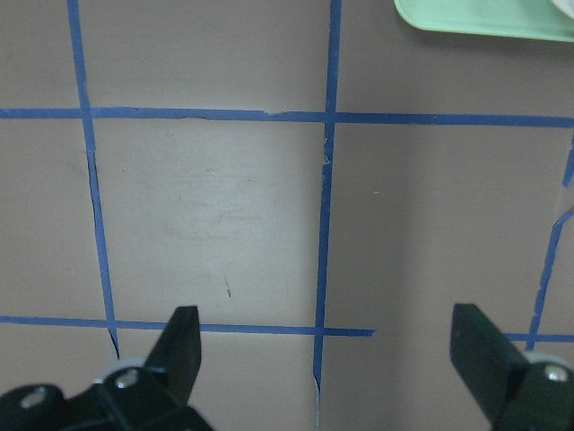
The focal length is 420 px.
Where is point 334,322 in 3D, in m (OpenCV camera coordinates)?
(0.045, 0.122, 0.472)

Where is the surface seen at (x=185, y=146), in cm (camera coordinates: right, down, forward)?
(-10.8, -6.7, 41.6)

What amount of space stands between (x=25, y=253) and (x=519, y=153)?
0.527m

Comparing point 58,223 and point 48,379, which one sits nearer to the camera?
point 58,223

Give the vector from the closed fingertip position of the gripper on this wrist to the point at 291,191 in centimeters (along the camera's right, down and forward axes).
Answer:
(-1.5, -6.1, 26.7)

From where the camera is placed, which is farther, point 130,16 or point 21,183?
point 21,183

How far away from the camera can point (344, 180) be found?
42.2cm

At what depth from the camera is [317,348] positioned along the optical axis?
18.99 inches

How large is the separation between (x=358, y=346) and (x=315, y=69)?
0.997 ft

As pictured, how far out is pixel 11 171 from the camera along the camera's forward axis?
0.430m

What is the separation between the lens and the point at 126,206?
0.437 meters

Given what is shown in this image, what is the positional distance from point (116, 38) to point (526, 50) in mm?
377

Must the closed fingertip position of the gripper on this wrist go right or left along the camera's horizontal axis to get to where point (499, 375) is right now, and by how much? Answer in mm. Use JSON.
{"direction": "right", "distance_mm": 42}

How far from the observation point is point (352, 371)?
1.609ft

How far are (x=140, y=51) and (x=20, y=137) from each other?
154mm

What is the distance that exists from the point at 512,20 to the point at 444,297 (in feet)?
0.917

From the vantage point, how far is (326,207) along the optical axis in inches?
16.97

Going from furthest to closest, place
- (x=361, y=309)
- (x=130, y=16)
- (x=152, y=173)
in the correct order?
(x=361, y=309) → (x=152, y=173) → (x=130, y=16)

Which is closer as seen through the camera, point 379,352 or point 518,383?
point 518,383

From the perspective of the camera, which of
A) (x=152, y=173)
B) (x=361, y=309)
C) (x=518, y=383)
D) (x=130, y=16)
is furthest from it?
(x=361, y=309)

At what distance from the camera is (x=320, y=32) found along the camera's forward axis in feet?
1.253

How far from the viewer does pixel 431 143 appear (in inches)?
16.08

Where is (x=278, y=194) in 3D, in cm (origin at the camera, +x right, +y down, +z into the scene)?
(-1.6, -2.0, 42.8)

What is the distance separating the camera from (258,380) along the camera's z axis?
1.634ft

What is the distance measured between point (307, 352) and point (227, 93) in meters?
0.298

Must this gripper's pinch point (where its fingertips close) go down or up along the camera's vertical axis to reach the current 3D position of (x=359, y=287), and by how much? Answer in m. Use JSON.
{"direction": "down", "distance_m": 0.042}

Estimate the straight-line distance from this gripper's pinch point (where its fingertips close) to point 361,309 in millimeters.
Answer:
320
